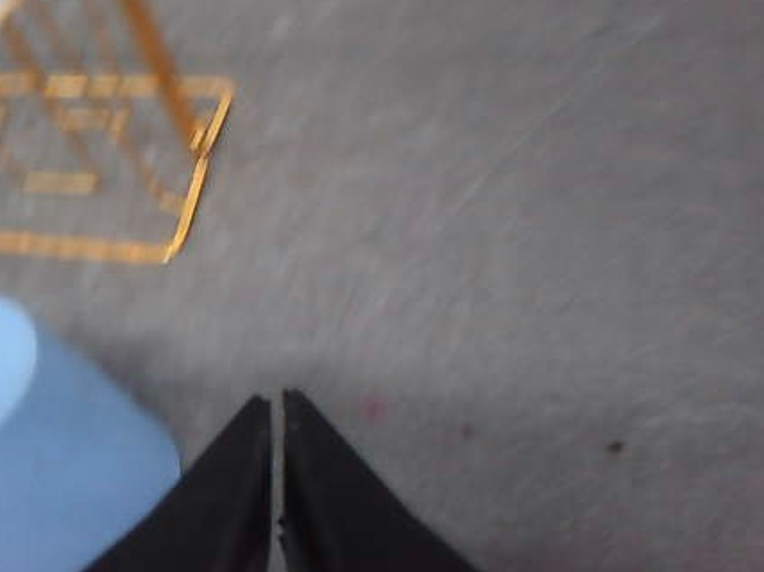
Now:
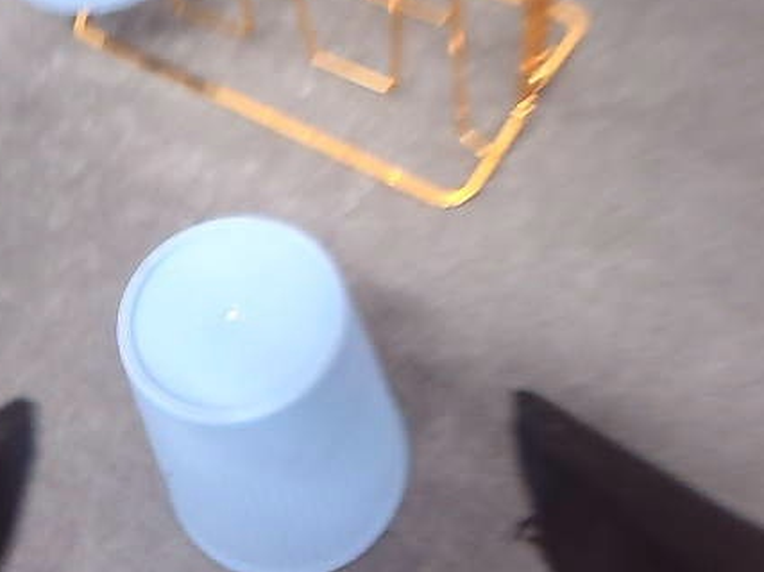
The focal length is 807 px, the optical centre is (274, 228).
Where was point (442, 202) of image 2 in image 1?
[160, 257]
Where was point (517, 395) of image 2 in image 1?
[252, 376]
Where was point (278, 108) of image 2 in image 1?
[8, 231]
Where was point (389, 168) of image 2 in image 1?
[111, 246]
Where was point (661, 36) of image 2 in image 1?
[288, 82]
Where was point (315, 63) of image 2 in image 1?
[29, 189]
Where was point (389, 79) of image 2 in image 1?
[90, 181]
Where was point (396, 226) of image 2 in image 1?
[128, 287]
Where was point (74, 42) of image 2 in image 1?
out of view
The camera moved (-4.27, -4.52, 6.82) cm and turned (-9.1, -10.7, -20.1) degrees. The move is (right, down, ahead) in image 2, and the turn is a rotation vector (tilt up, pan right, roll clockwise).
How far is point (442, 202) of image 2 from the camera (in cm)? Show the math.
In image 1: (160, 257)
Lens distortion: small
Corrected for the turn = (160, 257) rotated by (9.1, 10.7, 20.1) degrees = (328, 116)
Parallax in x = 328 - 442 = -114 px
Pixels from centre = 328 - 274 = 54 px
Depth = (focal length · move right - pixels from centre · move ahead) / parallax = (807 · (-4.27) - 54 · 6.82) / (-114) = (-3445.89 - 368.28) / (-114) = -3814.17 / (-114) = 33.5 cm
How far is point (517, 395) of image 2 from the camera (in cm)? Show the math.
In image 1: (252, 376)
Lens distortion: small
Corrected for the turn = (252, 376) rotated by (9.1, 10.7, 20.1) degrees = (373, 259)
Parallax in x = 373 - 517 = -144 px
Pixels from centre = 373 - 274 = 99 px
Depth = (focal length · move right - pixels from centre · move ahead) / parallax = (807 · (-4.27) - 99 · 6.82) / (-144) = (-3445.89 - 675.18) / (-144) = -4121.07 / (-144) = 28.6 cm
